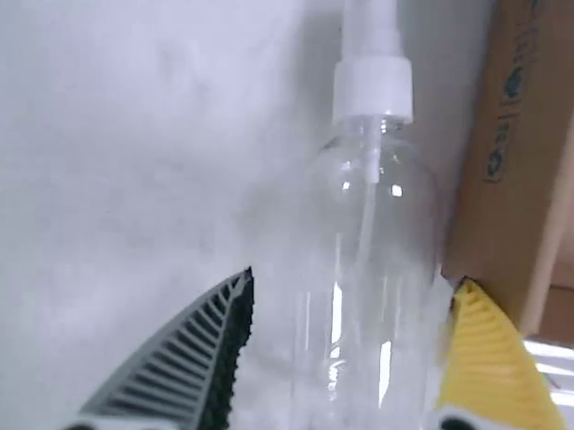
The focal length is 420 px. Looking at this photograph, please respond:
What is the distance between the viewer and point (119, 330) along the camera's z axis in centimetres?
15.3

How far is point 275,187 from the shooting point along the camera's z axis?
14.8 centimetres

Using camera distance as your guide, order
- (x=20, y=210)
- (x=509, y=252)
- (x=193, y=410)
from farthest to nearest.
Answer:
(x=20, y=210)
(x=509, y=252)
(x=193, y=410)

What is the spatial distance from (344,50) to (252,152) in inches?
1.78

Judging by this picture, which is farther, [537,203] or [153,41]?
[153,41]

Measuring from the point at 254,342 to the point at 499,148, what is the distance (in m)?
0.104

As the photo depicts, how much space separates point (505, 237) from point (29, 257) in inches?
6.12

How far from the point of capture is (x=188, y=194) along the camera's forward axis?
0.148m

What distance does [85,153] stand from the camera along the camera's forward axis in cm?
14.7

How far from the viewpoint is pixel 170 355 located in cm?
9.4

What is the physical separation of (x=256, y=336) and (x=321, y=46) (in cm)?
10.5

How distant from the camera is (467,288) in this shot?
0.384ft

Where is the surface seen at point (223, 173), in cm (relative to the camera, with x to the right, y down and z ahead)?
(-2.2, -1.5, 14.7)

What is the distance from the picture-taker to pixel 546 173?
0.329 feet

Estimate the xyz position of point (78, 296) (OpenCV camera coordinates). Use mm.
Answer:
(-75, 29, 152)

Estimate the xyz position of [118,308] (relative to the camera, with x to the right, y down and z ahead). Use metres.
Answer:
(-0.061, 0.034, 0.153)

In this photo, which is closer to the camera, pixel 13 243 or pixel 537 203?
pixel 537 203

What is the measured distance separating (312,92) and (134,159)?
66mm

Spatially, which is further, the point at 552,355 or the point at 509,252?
the point at 552,355

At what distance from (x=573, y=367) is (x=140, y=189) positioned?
17.1 centimetres

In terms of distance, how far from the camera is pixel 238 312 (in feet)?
0.363

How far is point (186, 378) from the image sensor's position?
0.290 ft

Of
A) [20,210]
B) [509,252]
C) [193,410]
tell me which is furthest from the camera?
[20,210]
